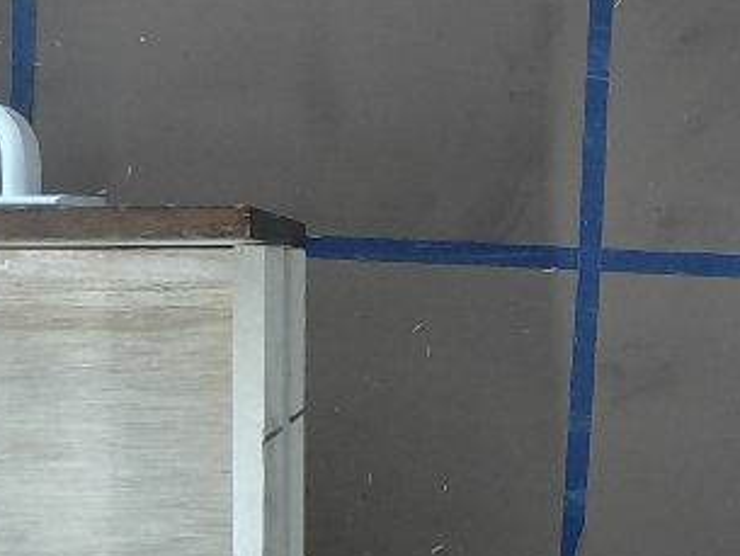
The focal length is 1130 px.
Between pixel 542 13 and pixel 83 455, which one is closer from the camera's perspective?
pixel 83 455

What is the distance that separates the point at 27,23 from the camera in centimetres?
49.7

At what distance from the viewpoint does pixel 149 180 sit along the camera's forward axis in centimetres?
49.7

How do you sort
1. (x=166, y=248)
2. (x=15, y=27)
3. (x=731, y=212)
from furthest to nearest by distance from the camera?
(x=15, y=27), (x=731, y=212), (x=166, y=248)

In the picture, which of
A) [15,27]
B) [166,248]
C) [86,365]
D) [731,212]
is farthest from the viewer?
[15,27]

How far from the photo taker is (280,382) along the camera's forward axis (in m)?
0.35

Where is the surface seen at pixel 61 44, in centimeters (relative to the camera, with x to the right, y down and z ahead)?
(-12.9, -9.9, 49.6)

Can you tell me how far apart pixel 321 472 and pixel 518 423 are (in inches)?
3.49

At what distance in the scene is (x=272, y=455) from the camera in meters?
0.34

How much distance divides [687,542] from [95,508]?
0.824 feet

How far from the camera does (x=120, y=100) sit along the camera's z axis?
495 millimetres

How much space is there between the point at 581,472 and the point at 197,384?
0.19 meters

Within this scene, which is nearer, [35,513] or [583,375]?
[35,513]

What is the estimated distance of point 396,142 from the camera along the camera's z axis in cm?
48.1

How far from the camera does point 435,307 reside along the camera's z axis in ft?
1.60

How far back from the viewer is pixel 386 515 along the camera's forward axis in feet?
1.64

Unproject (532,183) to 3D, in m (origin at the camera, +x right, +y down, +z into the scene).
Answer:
(0.069, -0.040, 0.475)

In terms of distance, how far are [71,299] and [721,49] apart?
275mm

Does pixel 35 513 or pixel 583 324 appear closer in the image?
pixel 35 513

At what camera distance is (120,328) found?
38.1 cm

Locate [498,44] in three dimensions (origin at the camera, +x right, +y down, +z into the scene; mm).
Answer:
(54, -98, 471)

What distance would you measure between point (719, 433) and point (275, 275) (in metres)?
0.23

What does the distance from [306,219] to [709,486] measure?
8.25 inches
